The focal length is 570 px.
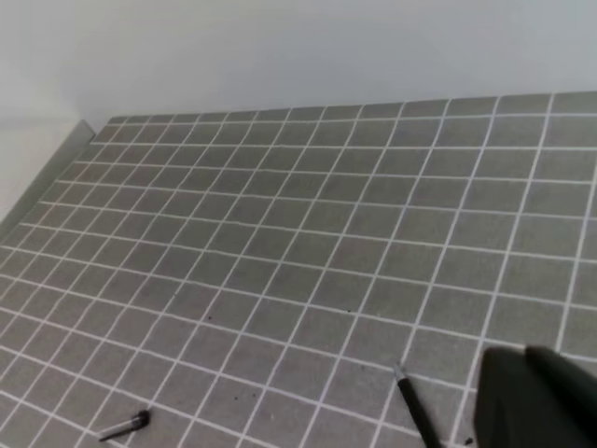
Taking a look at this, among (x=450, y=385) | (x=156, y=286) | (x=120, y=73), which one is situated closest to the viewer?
(x=450, y=385)

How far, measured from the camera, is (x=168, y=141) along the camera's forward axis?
63.5cm

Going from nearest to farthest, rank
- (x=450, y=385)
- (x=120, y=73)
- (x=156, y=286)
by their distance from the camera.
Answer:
(x=450, y=385), (x=156, y=286), (x=120, y=73)

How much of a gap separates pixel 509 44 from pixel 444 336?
0.26 m

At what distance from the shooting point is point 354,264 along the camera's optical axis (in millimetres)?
440

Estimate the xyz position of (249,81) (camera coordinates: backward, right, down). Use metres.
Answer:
(-0.603, -0.041, -0.169)

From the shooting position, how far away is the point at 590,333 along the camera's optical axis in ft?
1.16

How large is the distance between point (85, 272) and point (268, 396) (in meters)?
0.24

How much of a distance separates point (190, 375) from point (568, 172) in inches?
12.88

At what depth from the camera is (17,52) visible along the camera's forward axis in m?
0.73

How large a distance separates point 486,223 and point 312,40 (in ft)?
0.79

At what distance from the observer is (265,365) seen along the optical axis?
403 millimetres

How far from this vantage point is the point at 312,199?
50.4cm

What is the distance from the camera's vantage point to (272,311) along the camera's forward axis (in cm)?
43.3

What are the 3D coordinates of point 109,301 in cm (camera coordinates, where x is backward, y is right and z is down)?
(-49.6, -15.5, 5.3)

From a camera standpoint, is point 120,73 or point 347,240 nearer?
point 347,240

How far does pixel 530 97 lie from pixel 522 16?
83 millimetres

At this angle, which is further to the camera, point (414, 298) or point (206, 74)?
point (206, 74)

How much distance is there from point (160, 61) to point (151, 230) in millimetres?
209

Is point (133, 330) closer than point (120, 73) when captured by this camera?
Yes

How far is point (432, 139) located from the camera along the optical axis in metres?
0.51

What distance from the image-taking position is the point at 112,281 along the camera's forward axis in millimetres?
510

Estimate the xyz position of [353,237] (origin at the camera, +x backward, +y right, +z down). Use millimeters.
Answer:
(-459, 53, -3)
